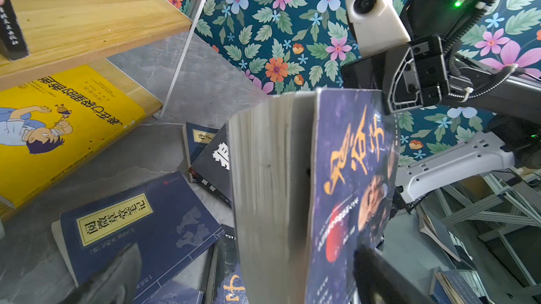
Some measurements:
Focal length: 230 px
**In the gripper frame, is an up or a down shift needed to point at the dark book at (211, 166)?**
down

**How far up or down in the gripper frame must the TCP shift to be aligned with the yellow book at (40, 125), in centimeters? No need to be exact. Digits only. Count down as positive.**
4

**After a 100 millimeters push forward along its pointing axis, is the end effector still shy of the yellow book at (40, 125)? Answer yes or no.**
yes

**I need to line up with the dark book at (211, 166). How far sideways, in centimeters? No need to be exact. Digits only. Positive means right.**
-7

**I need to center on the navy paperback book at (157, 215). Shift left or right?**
left

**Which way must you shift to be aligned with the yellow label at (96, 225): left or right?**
left

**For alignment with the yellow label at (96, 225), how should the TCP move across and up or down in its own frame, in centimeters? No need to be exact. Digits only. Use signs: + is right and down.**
-18, 13

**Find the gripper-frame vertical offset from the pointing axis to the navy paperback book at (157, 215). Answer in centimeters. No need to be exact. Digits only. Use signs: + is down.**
17

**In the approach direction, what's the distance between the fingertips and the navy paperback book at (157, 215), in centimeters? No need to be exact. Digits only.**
19

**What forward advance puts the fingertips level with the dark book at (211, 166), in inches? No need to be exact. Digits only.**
12

